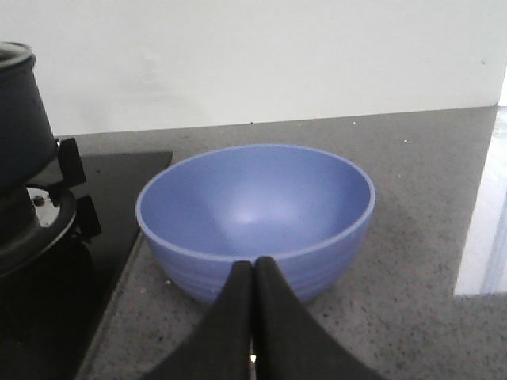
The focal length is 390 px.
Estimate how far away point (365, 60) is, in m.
0.556
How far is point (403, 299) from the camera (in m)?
0.253
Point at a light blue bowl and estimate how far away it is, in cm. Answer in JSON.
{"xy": [295, 205], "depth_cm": 31.3}
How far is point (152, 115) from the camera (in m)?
0.575
